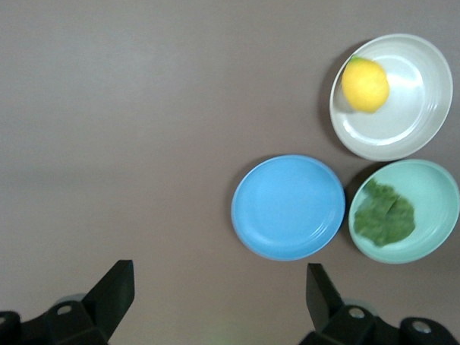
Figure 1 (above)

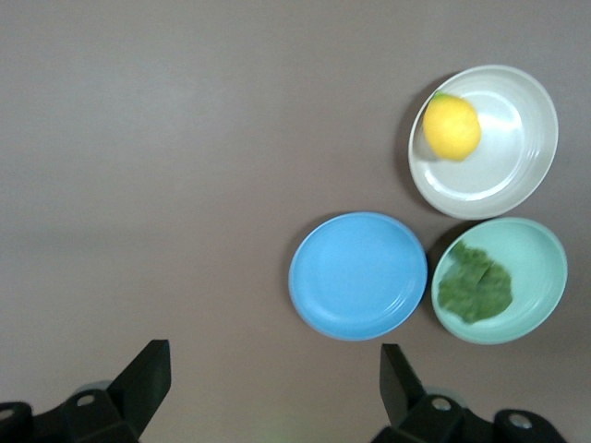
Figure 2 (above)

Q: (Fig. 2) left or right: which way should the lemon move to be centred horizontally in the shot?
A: left
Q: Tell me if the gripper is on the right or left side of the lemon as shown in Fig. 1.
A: left
